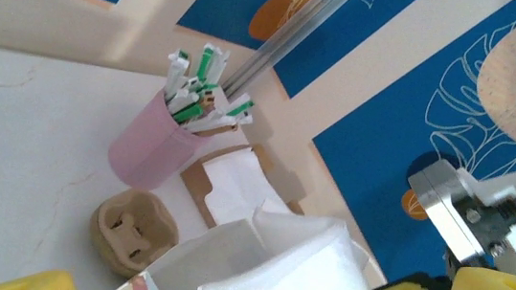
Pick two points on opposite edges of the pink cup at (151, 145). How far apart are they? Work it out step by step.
True size ≈ 9.7 cm
Edge pixels: (130, 124), (176, 170)
Size in pixels = √((176 - 130)² + (170 - 124)²) = 65 px
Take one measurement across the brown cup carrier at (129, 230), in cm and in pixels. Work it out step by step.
True size ≈ 10.7 cm
Edge pixels: (100, 254), (163, 205)
Size in pixels = √((163 - 100)² + (254 - 205)²) = 80 px
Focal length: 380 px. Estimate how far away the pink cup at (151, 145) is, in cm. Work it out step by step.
Depth = focal length × true size / size in pixels = 380 × 9.7 / 65 = 56.7 cm
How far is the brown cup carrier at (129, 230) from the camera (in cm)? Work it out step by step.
Depth = focal length × true size / size in pixels = 380 × 10.7 / 80 = 50.8 cm
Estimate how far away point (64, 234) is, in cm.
47.8
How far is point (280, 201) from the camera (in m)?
0.808
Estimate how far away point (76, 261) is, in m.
0.470
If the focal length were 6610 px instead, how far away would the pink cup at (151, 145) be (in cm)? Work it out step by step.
Depth = focal length × true size / size in pixels = 6610 × 9.7 / 65 = 986.4 cm
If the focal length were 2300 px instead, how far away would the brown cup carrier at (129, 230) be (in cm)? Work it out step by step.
Depth = focal length × true size / size in pixels = 2300 × 10.7 / 80 = 307.6 cm
